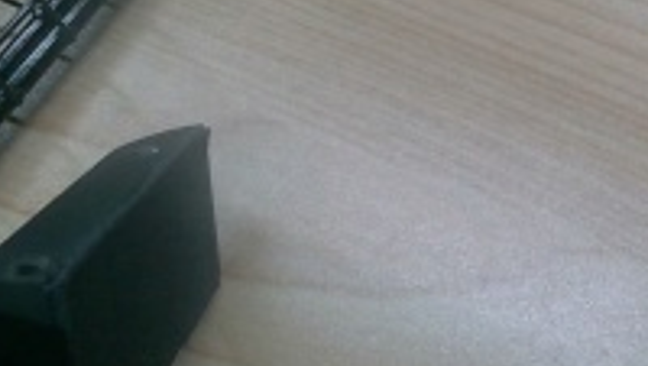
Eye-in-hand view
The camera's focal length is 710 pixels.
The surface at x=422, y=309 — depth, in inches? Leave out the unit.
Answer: 3.9
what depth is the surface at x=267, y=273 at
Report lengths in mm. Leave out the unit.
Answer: 106
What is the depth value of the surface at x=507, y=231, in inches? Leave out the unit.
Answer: 4.0
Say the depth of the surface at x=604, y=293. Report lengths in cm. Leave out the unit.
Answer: 9.6
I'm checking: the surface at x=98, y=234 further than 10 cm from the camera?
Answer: No.
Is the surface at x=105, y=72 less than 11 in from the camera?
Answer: Yes.
